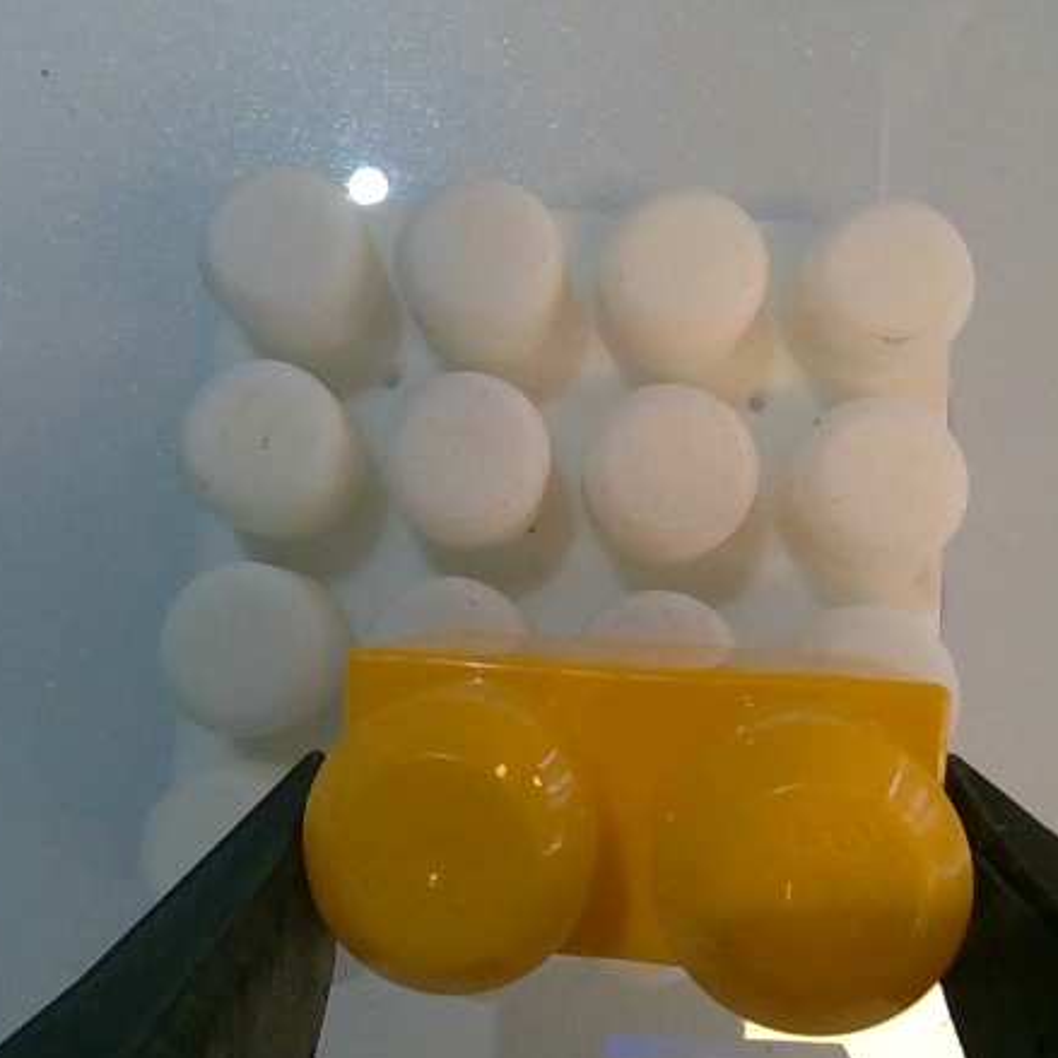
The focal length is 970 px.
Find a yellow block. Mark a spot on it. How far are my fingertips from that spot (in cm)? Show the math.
Where the fingertips would meet: at (623, 785), depth ≈ 10.2 cm
Yellow block: at (721, 813), depth ≈ 8.1 cm
Forward = object depth − fingertip depth = 8.1 − 10.2 = -2.1 cm
Right of the fingertips ≈ 0.7 cm
Down from the fingertips ≈ -0.2 cm
Distance = √(forward² + right² + down²) = √((-2.1)² + 0.7² + (-0.2)²) = 2.2 cm
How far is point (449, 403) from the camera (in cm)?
14.6
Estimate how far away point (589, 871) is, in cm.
8.4
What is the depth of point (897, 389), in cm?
15.1
